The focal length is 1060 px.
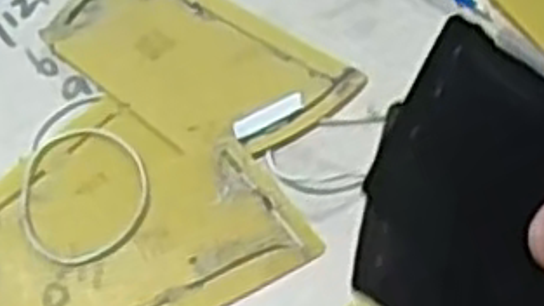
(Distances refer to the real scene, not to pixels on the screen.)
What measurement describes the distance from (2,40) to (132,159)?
0.08 metres

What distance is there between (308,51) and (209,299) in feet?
0.34

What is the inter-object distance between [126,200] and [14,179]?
44mm

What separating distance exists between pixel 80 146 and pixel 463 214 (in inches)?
6.37

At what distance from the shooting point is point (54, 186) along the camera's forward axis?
375 mm

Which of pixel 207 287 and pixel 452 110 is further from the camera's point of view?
pixel 207 287

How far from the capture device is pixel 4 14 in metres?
0.43

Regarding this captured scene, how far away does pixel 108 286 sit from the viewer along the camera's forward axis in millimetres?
353

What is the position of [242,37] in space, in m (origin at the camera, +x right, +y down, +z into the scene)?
(-0.011, -0.043, 0.402)

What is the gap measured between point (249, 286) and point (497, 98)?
0.12m

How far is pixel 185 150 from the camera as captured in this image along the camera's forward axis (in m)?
0.38

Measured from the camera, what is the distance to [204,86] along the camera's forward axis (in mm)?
391

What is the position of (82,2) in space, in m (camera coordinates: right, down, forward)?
(-0.074, -0.058, 0.420)

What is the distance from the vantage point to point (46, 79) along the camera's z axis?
15.97 inches

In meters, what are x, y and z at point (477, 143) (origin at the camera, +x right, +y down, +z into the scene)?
(0.053, -0.002, 0.273)

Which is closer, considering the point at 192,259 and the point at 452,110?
the point at 452,110

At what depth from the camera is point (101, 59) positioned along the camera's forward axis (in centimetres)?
40.3

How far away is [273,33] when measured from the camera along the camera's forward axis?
0.40 metres

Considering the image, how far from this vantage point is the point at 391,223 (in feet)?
0.89

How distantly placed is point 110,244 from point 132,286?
18 millimetres
